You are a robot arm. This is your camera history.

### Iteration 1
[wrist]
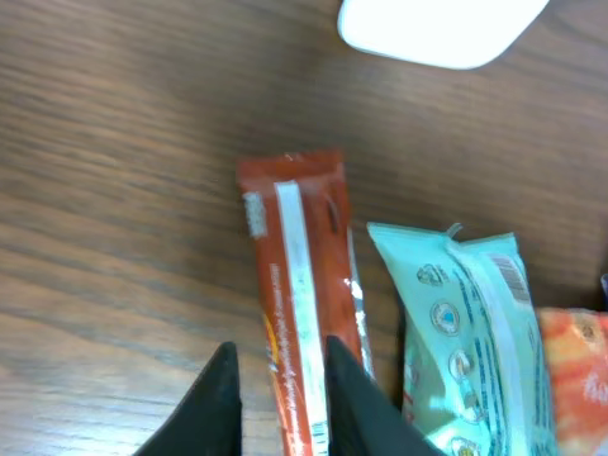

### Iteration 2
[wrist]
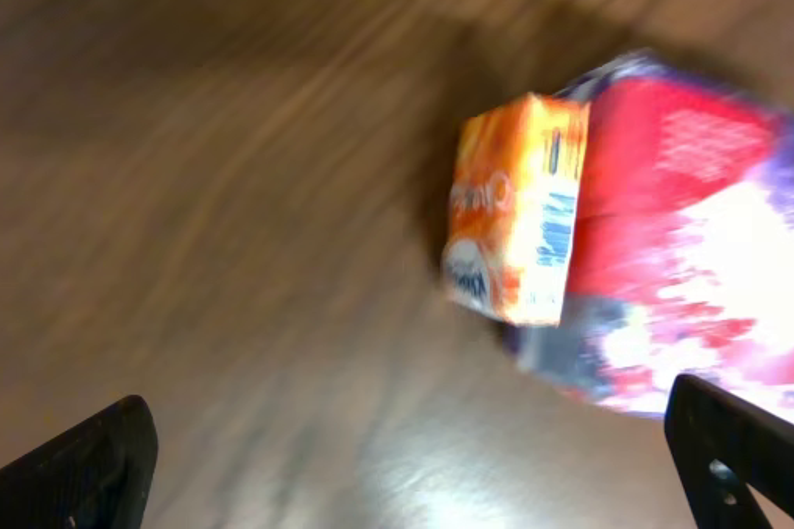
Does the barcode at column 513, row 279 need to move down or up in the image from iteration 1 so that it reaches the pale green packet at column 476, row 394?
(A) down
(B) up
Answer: A
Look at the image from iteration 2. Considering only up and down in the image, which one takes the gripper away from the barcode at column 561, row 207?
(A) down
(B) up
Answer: A
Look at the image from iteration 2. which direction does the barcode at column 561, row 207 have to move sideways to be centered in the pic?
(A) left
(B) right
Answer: A
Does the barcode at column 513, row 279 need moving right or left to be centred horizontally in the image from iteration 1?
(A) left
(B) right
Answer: A
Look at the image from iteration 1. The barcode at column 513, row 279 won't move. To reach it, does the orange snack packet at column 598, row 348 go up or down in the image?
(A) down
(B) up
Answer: B
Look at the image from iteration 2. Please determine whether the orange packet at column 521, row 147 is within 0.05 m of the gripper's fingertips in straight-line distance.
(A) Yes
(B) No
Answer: B
